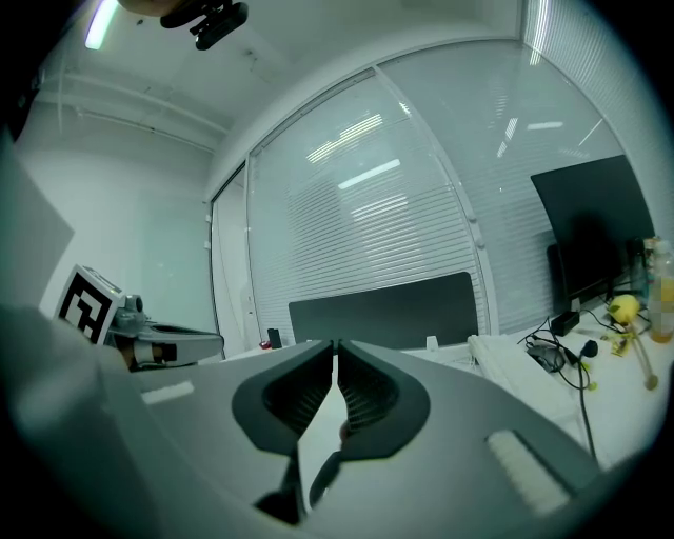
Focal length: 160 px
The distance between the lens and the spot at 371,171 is 0.62 m.
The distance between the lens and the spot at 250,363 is 0.07 m.
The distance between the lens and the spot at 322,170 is 0.75 m.
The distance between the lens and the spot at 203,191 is 1.63 m.
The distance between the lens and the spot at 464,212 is 0.44 m.
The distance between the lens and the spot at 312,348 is 0.09 m.
